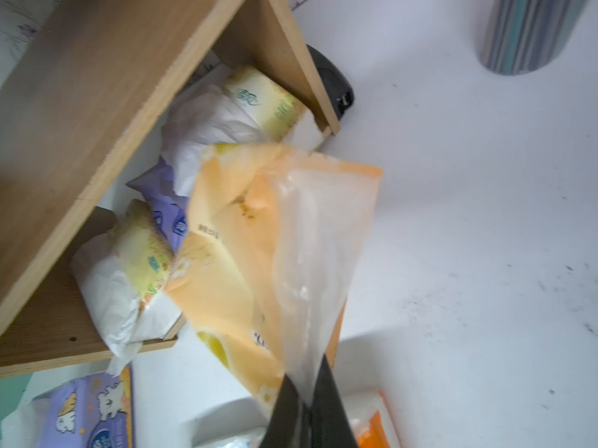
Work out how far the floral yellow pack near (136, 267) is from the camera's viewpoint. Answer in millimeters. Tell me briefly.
That's 276 mm.
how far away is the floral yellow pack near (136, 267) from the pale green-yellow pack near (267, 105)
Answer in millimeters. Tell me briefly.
I get 214 mm.
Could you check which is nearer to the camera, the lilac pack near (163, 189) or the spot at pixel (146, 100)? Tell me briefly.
Closer: the spot at pixel (146, 100)
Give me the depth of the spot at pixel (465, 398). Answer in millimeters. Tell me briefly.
Estimated at 191 mm.
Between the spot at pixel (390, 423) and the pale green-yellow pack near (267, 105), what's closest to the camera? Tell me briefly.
The spot at pixel (390, 423).
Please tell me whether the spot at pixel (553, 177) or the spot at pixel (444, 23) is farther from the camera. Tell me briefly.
Looks like the spot at pixel (444, 23).
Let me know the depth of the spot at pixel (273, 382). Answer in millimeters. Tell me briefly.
Its depth is about 86 mm.
